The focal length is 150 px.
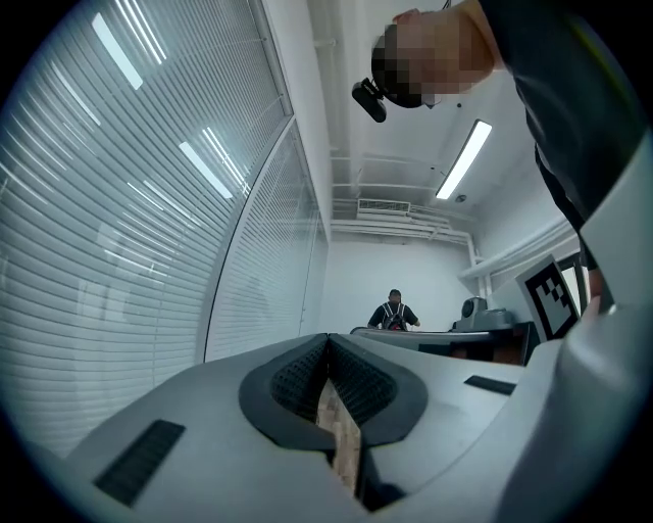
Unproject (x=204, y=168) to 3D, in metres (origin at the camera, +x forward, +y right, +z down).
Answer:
(0.324, -0.332, -0.254)

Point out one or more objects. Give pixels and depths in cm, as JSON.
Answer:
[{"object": "distant person", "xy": [395, 311], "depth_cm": 165.6}]

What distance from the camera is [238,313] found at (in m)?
0.53

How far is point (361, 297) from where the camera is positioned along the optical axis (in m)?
2.44

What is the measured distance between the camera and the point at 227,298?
18.62 inches

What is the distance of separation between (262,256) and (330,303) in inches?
75.62

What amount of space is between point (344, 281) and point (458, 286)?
2194 mm

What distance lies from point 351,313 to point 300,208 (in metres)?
1.85

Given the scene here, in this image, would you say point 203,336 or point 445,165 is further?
point 445,165

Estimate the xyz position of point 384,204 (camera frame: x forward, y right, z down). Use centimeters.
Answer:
(221.2, 90.3, -85.1)

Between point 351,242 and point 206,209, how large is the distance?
257.6 centimetres

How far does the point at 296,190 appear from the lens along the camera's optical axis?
3.330 ft

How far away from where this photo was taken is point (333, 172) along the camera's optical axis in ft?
7.67

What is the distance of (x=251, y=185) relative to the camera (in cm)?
54.4

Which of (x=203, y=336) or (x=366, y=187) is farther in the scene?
(x=366, y=187)

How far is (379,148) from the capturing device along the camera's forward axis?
177.3 centimetres

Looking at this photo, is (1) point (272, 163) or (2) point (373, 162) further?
(2) point (373, 162)

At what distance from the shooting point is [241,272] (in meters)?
0.55
